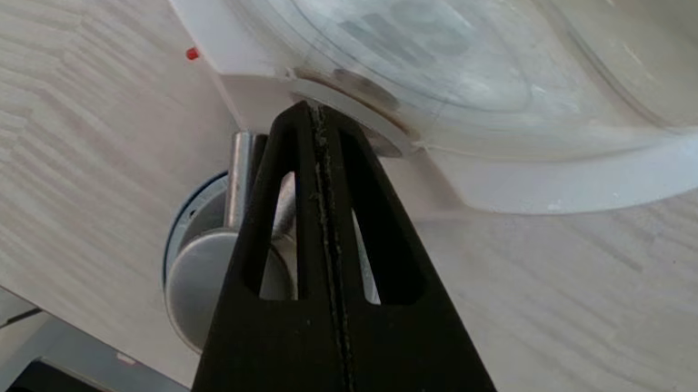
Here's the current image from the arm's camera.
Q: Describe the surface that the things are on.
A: They are on a pale surface with a streaky, wood-like grain.
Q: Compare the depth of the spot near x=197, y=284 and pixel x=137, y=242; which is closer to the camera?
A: the spot near x=197, y=284
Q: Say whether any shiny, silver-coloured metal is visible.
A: Yes, there is shiny, silver-coloured metal in view.
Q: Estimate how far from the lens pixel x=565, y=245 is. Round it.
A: ~0.39 m
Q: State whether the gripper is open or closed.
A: The gripper looks closed, with its two fingers pressed together.
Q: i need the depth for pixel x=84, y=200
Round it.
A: ~0.36 m
